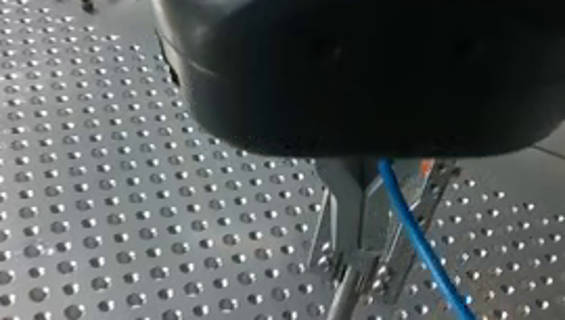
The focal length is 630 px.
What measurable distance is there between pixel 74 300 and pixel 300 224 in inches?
5.07

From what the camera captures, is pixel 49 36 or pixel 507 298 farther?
pixel 49 36

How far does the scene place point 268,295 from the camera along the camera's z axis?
32.5cm

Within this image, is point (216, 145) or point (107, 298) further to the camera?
point (216, 145)

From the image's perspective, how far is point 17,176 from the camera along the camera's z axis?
0.37 m

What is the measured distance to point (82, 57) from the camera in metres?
0.46

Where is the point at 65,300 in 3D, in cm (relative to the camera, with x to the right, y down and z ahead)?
(-10.4, 6.8, 30.7)

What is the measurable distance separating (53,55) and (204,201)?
0.568ft

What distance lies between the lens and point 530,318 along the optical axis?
33.5 centimetres

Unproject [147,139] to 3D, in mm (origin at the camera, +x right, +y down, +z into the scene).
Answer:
(-84, -13, 405)

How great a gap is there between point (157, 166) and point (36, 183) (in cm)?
6.8

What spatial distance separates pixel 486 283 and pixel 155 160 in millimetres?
209

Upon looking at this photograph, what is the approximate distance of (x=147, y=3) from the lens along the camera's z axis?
534 mm

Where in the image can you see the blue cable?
(448, 298)

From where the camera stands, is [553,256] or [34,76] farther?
[34,76]

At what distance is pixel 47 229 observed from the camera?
1.112 feet

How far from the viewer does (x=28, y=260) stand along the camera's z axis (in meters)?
0.32

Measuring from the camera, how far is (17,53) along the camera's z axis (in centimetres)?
45.4
